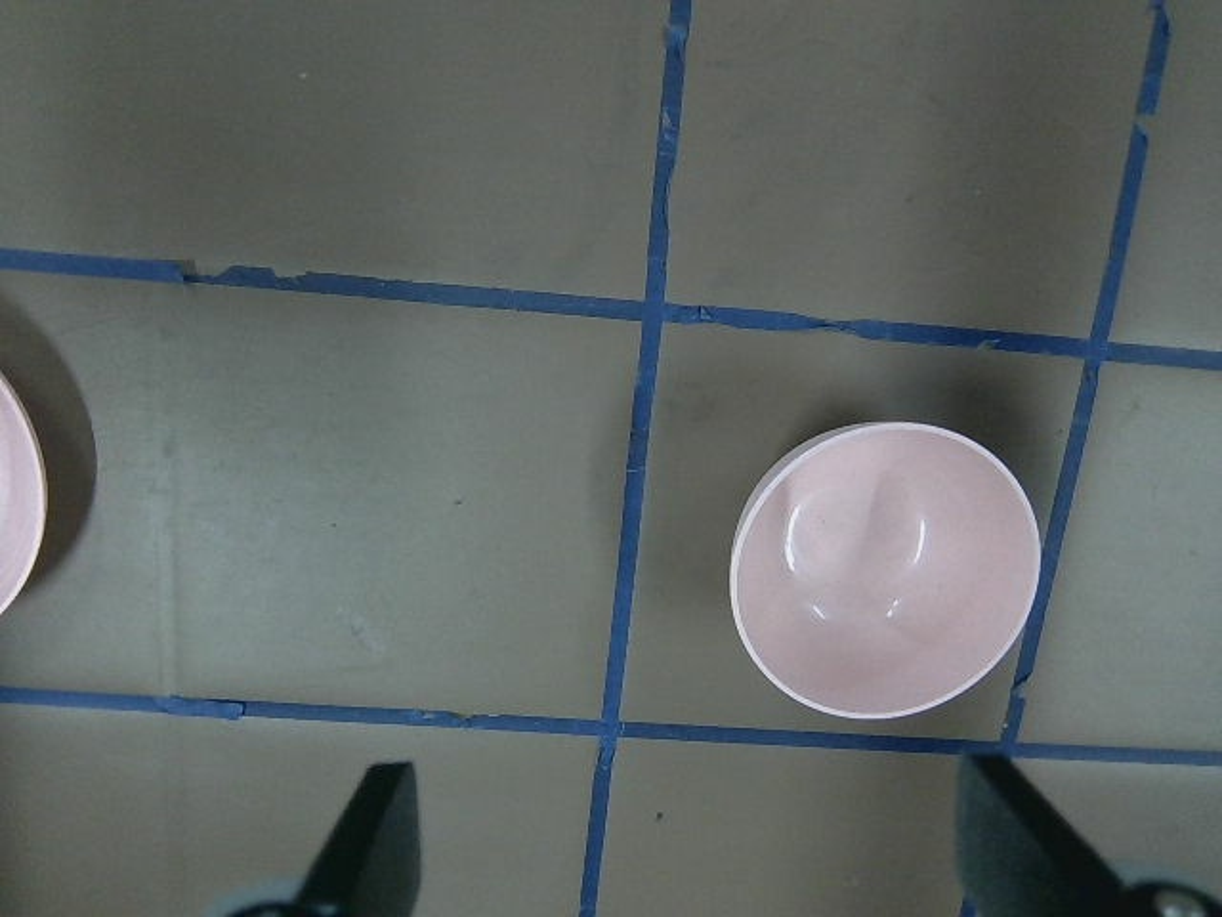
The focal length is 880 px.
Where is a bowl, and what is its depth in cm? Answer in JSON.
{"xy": [884, 566], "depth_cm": 48.5}
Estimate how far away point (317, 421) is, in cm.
45.4
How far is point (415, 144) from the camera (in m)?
0.424
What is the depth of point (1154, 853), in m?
0.546
